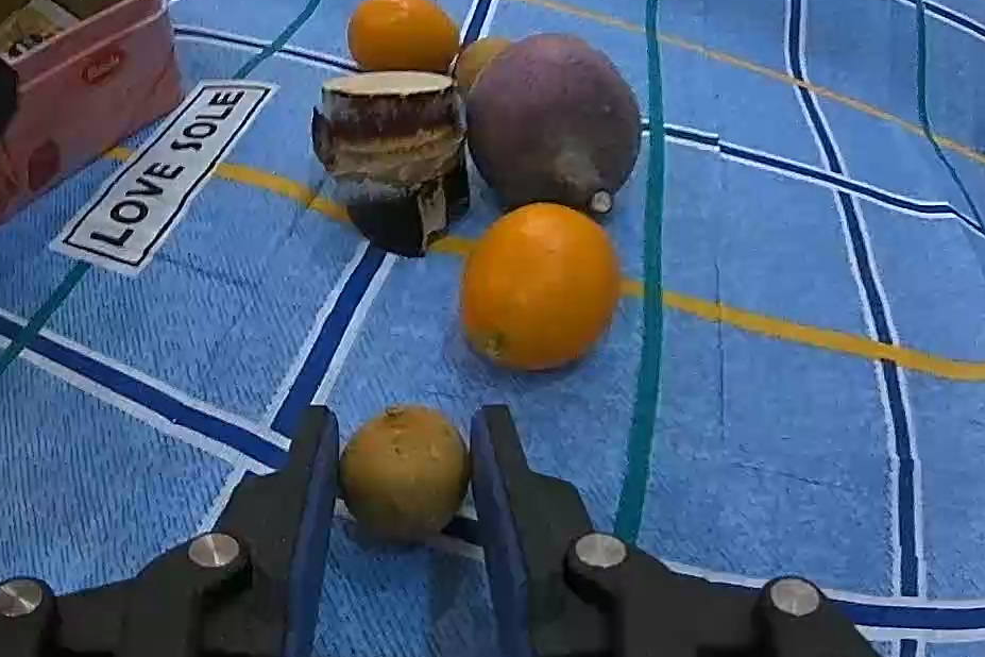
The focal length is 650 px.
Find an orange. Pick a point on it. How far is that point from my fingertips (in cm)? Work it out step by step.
Where the fingertips would meet: pixel (403, 437), depth ≈ 12.9 cm
Orange: pixel (541, 280), depth ≈ 13.8 cm
Forward = object depth − fingertip depth = 13.8 − 12.9 = 0.9 cm
Right of the fingertips ≈ 3.0 cm
Down from the fingertips ≈ -3.2 cm
Distance = √(forward² + right² + down²) = √(0.9² + 3.0² + (-3.2)²) = 4.5 cm
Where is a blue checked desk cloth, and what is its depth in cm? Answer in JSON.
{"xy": [813, 386], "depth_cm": 14.5}
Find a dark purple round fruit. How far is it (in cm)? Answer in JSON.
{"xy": [553, 117], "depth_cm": 16.0}
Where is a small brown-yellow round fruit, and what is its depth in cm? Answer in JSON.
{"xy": [405, 462], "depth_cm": 11.4}
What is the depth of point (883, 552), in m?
0.112
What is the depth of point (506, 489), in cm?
9.3
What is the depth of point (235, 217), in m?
0.187
